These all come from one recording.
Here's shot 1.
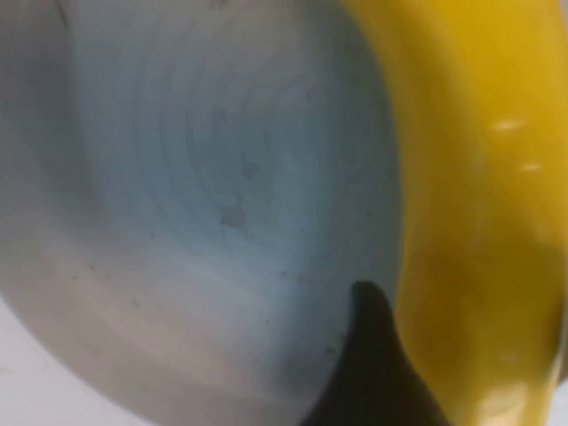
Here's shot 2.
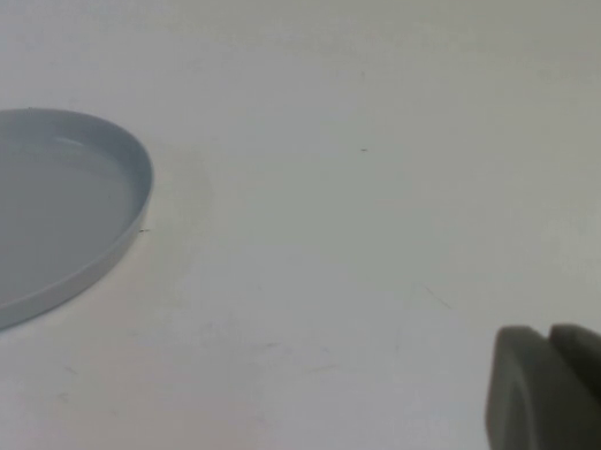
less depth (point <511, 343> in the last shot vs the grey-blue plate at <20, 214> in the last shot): point <511, 343> in the last shot
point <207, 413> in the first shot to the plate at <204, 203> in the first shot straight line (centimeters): 7.1
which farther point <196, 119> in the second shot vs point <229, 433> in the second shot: point <196, 119> in the second shot
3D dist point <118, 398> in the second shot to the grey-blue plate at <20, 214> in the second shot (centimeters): 14.7
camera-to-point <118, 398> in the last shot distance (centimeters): 29.1
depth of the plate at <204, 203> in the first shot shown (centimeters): 16.1
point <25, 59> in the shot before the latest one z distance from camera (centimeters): 14.6
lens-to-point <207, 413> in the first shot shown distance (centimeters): 17.8
